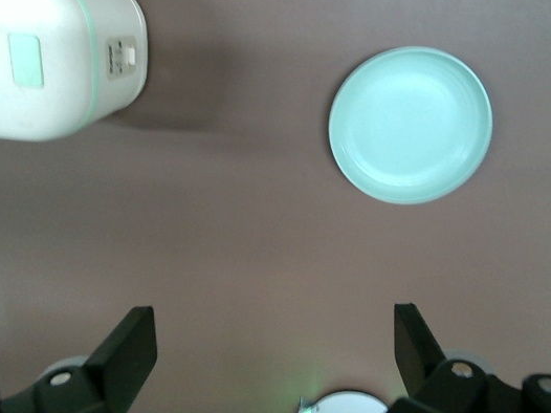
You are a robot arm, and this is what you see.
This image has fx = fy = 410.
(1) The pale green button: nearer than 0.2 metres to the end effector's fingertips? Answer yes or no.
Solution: No
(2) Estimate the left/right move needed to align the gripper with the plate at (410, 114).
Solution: 0.141 metres right
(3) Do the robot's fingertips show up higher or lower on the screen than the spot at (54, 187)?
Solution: Lower
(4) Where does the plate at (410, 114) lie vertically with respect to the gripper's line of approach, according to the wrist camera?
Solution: 0.067 metres up
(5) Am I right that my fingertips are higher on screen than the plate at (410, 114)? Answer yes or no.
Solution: No
